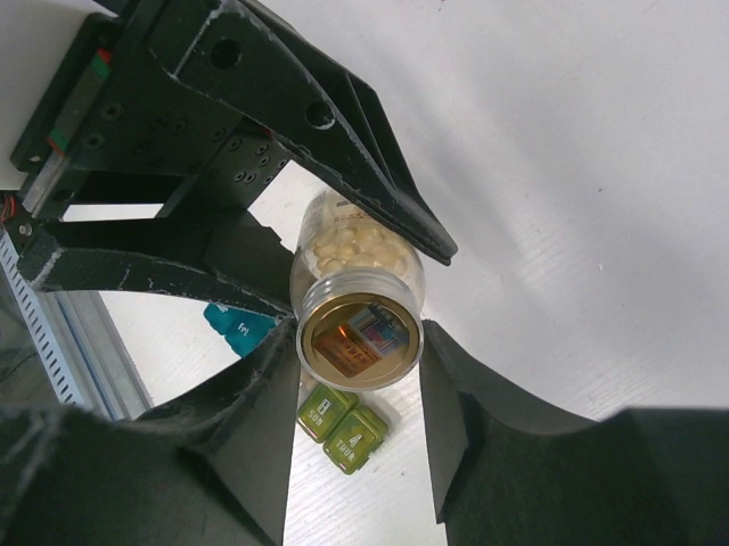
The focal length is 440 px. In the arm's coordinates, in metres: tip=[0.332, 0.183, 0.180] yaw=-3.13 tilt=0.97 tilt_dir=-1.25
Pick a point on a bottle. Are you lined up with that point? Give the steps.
Bottle: pixel (358, 279)
Spot straight below the gripper: (361, 328)
Offset right in the image ≈ 0.005 m
Offset up in the image ≈ 0.017 m
Image right, in the arm's axes = (cos(yaw), sin(yaw)) = (cos(-3.13), sin(-3.13)) = (-1.000, -0.012)
Image up, in the arm's axes = (-sin(yaw), cos(yaw)) = (0.012, -1.000)
Move = offset right * image right + offset up * image up = 0.005 * (-1.000, -0.012) + 0.017 * (0.012, -1.000) = (-0.005, -0.017) m
Target = tip + move = (0.332, 0.183) + (-0.005, -0.017) = (0.327, 0.166) m
Distance to move = sqrt((-0.005)^2 + (-0.017)^2) = 0.018 m
Lined up (within 0.02 m)? 0.018 < 0.02, so yes
